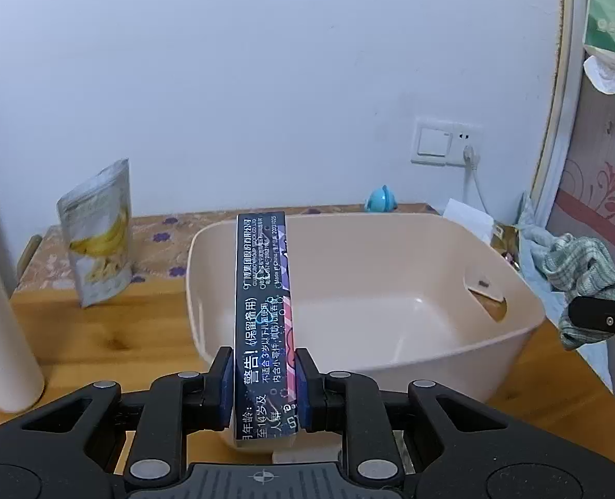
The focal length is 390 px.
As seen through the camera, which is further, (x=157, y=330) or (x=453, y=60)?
(x=453, y=60)

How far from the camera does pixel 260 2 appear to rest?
512 mm

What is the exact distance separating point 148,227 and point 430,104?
1.855 ft

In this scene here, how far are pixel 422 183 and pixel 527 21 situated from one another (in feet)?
1.52

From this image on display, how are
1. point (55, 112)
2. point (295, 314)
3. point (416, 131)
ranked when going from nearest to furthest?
point (295, 314)
point (55, 112)
point (416, 131)

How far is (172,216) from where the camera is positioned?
639mm

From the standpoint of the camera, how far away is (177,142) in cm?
59.0

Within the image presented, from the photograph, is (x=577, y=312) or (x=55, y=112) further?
(x=55, y=112)

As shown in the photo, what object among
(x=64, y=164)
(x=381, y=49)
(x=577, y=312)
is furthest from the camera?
(x=381, y=49)

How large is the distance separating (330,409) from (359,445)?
0.03m

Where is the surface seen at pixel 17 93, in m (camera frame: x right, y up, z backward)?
(-0.456, 0.262, -0.452)

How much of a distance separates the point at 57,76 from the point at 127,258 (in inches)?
12.91

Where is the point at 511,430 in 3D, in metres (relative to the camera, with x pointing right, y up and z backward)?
(0.045, -0.038, -0.068)

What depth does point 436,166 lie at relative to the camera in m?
0.76

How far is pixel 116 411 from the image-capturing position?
0.266ft

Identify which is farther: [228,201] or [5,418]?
[228,201]

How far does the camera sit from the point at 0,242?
558 mm

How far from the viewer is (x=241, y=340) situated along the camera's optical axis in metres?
0.14

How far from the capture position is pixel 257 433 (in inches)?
4.56

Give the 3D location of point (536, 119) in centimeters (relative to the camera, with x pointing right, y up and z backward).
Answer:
(55.4, 31.1, -76.8)

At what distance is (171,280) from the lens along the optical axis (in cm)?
48.2

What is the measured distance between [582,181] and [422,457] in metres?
0.94

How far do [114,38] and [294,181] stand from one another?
39.6cm
